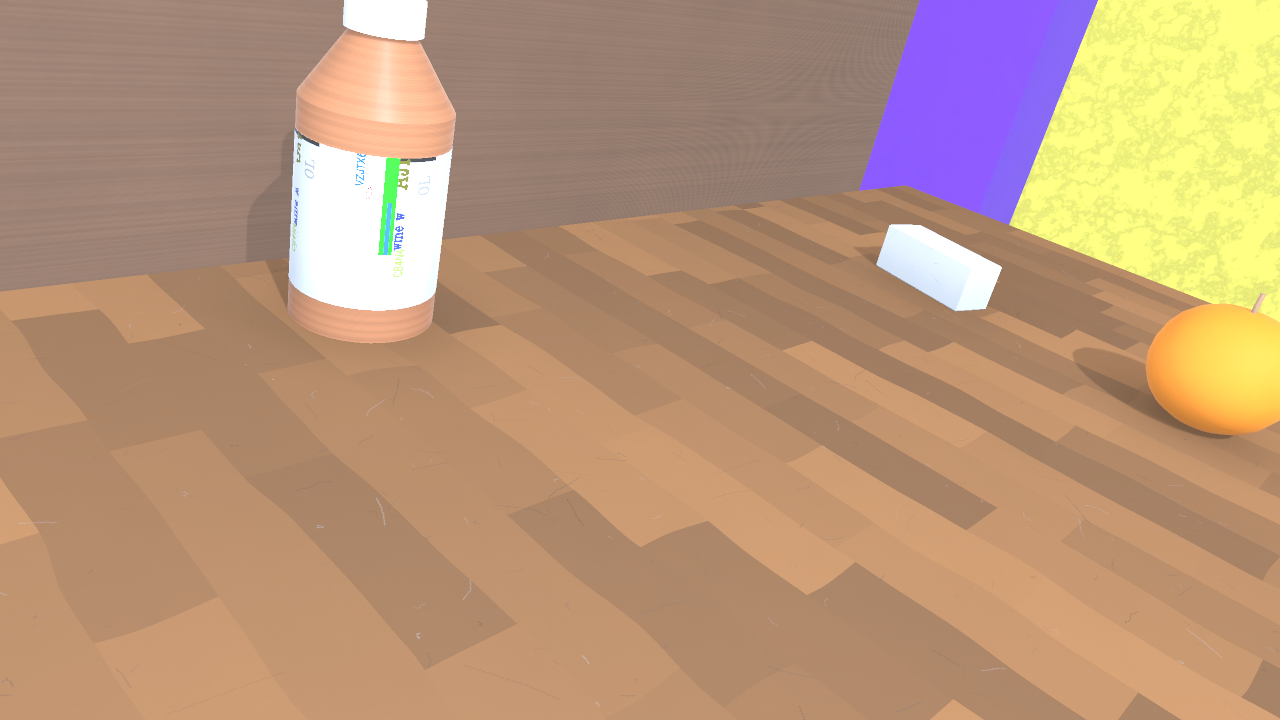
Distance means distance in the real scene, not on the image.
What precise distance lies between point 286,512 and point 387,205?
131 mm

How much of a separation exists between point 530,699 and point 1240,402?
384 millimetres

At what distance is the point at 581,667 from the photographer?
0.807 feet

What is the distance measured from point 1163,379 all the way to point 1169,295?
0.28m

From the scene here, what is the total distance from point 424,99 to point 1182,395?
383mm

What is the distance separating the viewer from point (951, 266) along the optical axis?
0.57 m

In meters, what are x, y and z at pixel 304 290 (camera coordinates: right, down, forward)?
(-0.135, -0.028, 0.374)

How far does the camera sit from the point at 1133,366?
545mm

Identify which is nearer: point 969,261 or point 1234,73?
point 969,261

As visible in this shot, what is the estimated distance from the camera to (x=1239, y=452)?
46.4cm

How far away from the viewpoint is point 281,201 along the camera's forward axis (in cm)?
47.9

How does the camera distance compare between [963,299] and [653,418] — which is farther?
[963,299]

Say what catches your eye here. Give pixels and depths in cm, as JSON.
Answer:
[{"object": "box", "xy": [938, 267], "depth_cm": 57.4}]

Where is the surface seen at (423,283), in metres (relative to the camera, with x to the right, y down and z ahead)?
(-0.090, -0.032, 0.385)

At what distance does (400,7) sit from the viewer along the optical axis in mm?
338

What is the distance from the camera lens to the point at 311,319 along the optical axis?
37.7cm

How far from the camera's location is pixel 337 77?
34.1 centimetres

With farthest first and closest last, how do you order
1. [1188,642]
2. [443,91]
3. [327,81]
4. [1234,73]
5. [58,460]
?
[1234,73]
[443,91]
[327,81]
[1188,642]
[58,460]
